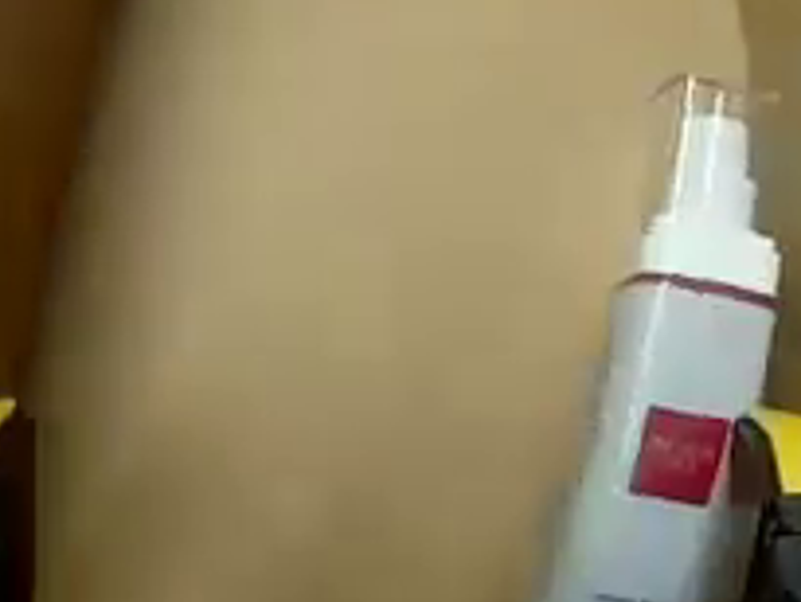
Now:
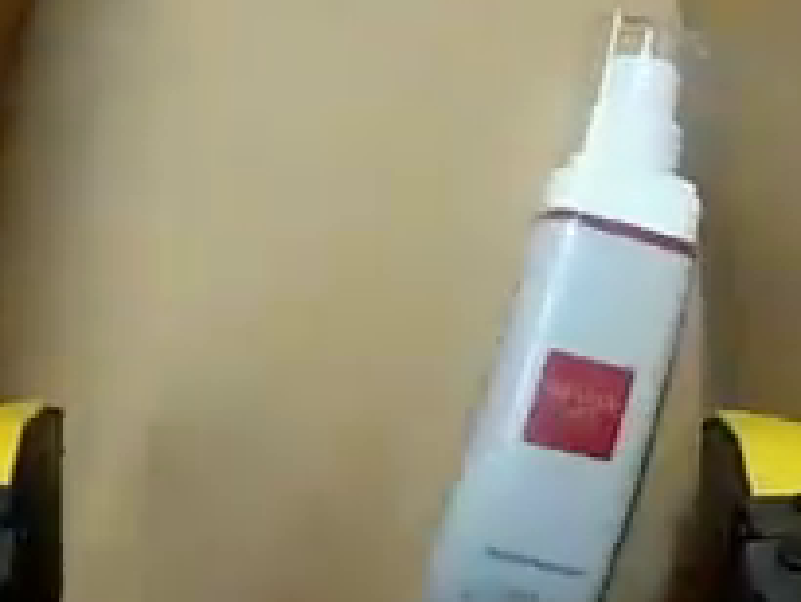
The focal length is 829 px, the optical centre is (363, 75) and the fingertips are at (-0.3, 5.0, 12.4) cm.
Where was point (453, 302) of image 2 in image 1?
[530, 339]
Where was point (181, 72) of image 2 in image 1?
[266, 101]
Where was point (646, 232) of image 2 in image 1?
[733, 289]
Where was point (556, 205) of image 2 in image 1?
[651, 268]
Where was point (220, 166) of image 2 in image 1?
[303, 196]
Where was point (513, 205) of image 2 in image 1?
[590, 254]
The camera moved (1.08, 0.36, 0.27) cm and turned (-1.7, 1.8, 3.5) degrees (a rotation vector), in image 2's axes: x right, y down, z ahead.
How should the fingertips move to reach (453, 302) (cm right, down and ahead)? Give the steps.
Same point in image 1: (530, 339)
Lens distortion: too large to triangulate
Estimated depth ≈ 15.0 cm
Right of the camera = (x - centre x) · depth / focal length = (453 - 363) · 15.0 / 829 = 1.6 cm
Down from the camera = (y - centre y) · depth / focal length = (302 - 75) · 15.0 / 829 = 4.1 cm
From the fingertips = (right, down, depth) - fingertips = (1.6, 4.1, 15.0) - (-0.3, 5.0, 12.4) = (1.9, -0.9, 2.6) cm
Between the fingers? no
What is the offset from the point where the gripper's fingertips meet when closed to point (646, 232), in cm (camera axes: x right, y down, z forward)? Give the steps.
Same point in image 1: (733, 289)
Lens distortion: too large to triangulate
Estimated depth ≈ 12.9 cm
Right of the camera ≈ 4.7 cm
Down from the camera ≈ 2.6 cm
From the fingertips = (right, down, depth) - fingertips = (4.7, 2.6, 12.9) - (-0.3, 5.0, 12.4) = (5.0, -2.4, 0.5) cm
Between the fingers? no
